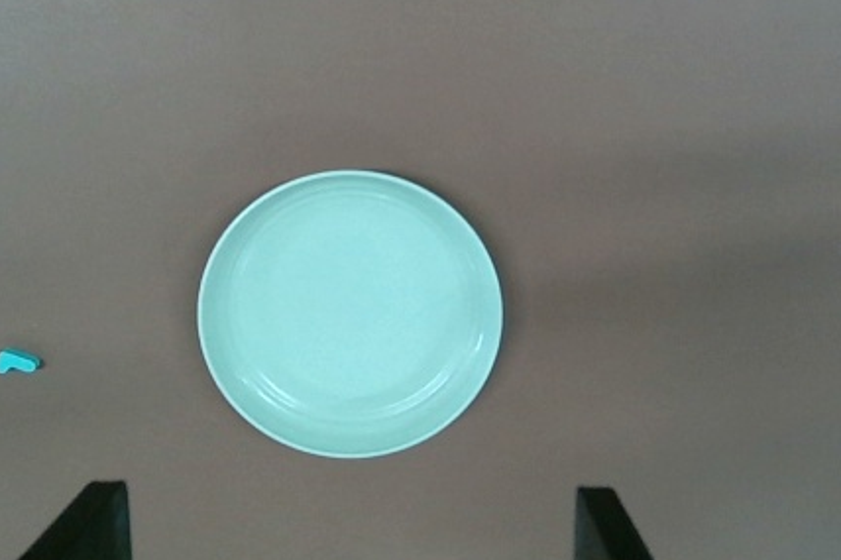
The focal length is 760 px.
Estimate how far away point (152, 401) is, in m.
0.534
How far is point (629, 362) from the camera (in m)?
0.536
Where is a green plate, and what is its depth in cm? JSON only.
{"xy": [350, 313], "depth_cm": 51.8}
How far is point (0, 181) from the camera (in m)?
0.494
